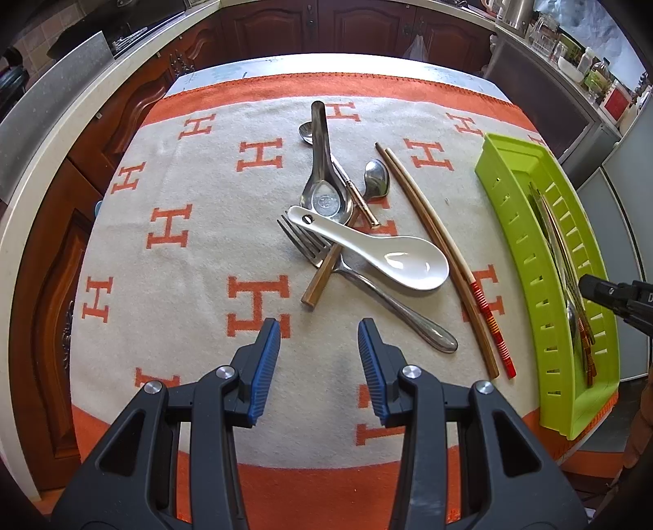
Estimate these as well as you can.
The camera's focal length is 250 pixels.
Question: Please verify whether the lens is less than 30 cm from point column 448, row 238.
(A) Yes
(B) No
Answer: A

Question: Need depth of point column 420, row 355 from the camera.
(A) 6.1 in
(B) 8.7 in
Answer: A

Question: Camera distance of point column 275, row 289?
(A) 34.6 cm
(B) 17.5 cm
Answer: B

